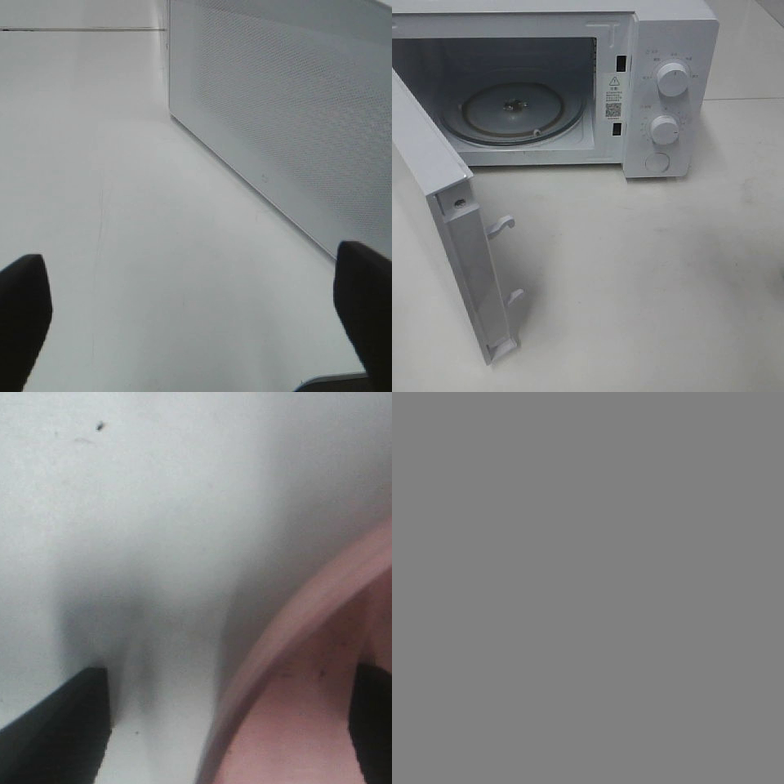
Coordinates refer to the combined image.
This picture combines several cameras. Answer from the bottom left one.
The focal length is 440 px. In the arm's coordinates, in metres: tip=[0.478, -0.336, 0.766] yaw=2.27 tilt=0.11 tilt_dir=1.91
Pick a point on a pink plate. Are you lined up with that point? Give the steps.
Pink plate: at (299, 619)
Spot straight below the gripper: (229, 695)
Error right in the picture ≈ 0.019 m
Error up in the picture ≈ 0.022 m
Picture right, in the arm's axes = (cos(yaw), sin(yaw)) = (cos(2.27), sin(2.27)) = (-0.644, 0.765)
Picture up, in the arm's axes = (-sin(yaw), cos(yaw)) = (-0.765, -0.644)
Move = error right · picture right + error up · picture up = 0.019 · (-0.644, 0.765) + 0.022 · (-0.765, -0.644) = (-0.029, 0.000) m
New position = tip + move = (0.478, -0.336) + (-0.029, 0.000) = (0.449, -0.336) m
Length of the move = √((-0.029)² + 0.000²) = 0.029 m
Lined up (within 0.02 m)? 0.029 ≥ 0.02, so no
